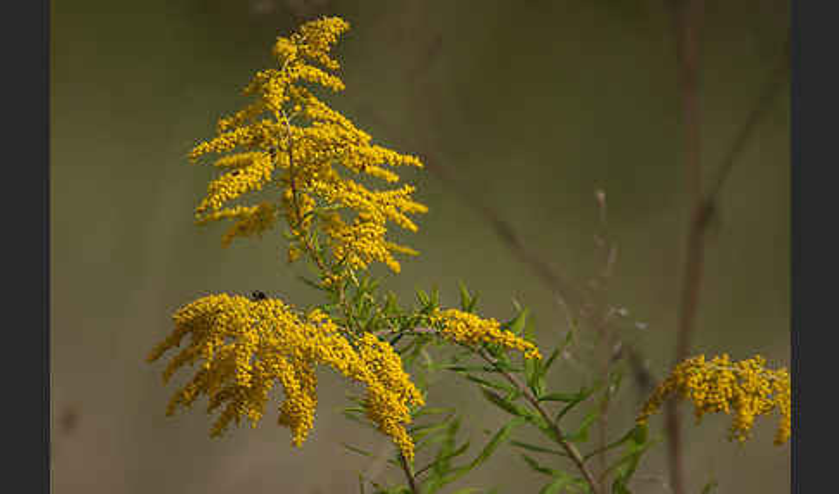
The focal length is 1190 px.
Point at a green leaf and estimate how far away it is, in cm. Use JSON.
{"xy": [484, 451], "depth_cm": 55.8}
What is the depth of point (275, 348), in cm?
49.8
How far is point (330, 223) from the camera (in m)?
0.551
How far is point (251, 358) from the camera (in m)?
0.498
